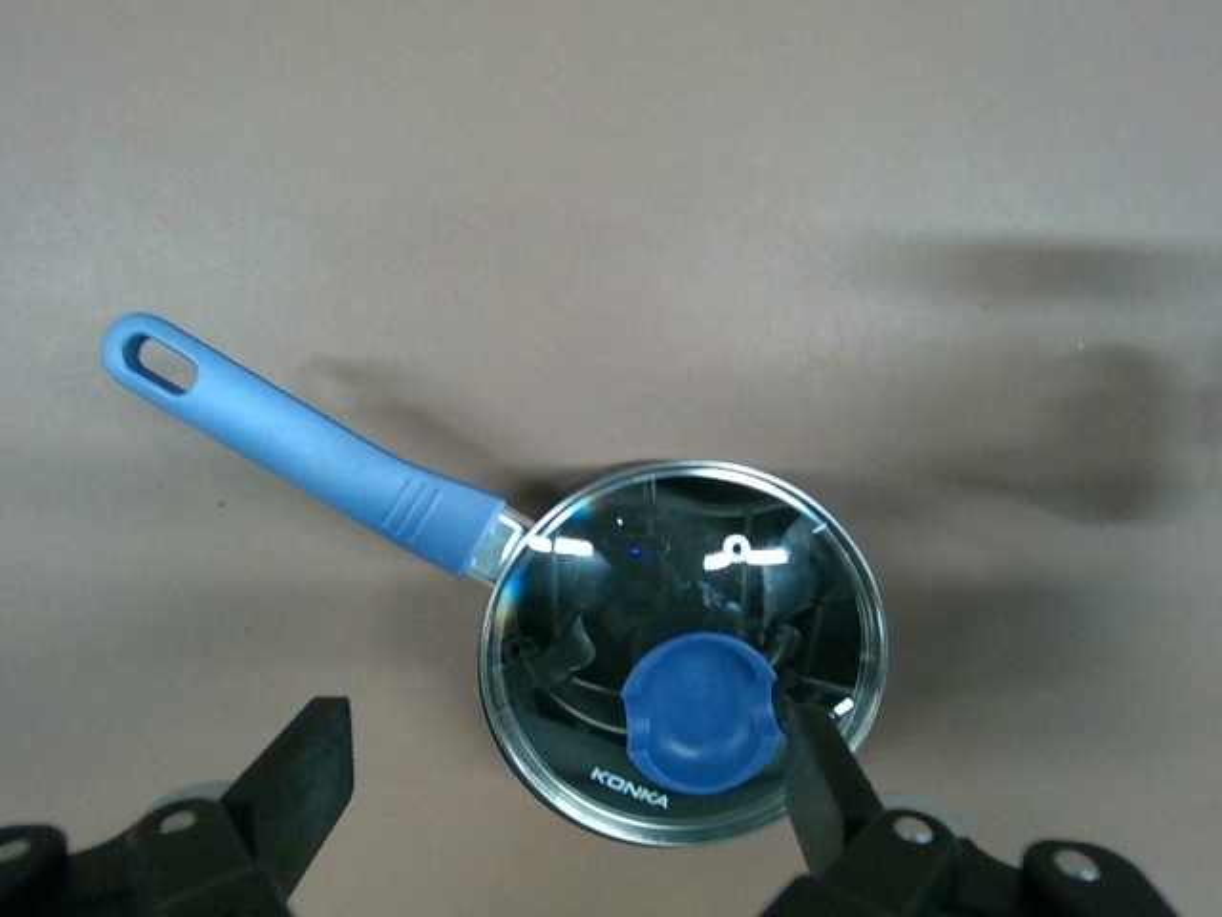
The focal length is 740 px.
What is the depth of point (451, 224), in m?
0.37
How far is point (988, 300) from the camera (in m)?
0.39
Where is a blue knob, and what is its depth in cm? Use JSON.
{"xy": [703, 715], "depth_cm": 27.0}
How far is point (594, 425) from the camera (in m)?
0.39
